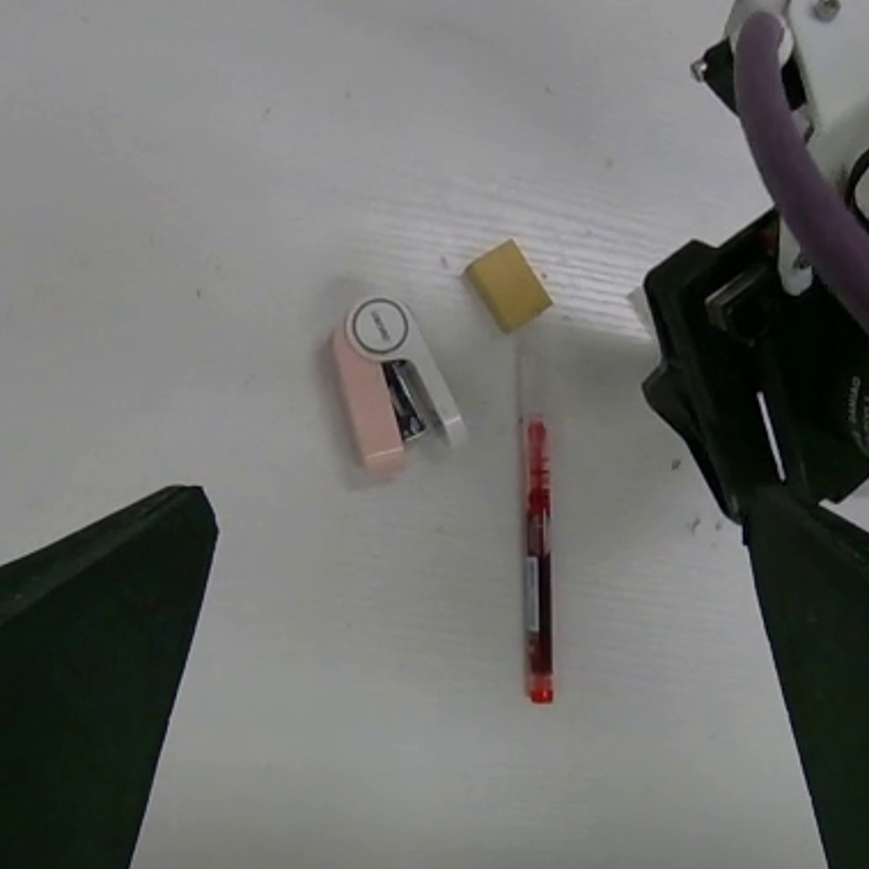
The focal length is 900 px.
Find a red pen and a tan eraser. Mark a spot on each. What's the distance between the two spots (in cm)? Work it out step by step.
Red pen: at (535, 427), depth: about 36.7 cm
Tan eraser: at (503, 278), depth: about 36.5 cm
Offset across the image: about 6.2 cm
Depth offset = 36.7 - 36.5 = 0.2 cm
Total distance = sqrt(offset across the image^2 + depth offset^2) = sqrt(6.2^2 + 0.2^2) = 6.2 cm
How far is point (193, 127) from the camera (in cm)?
35.1
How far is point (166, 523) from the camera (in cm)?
13.1
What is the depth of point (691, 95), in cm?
41.1
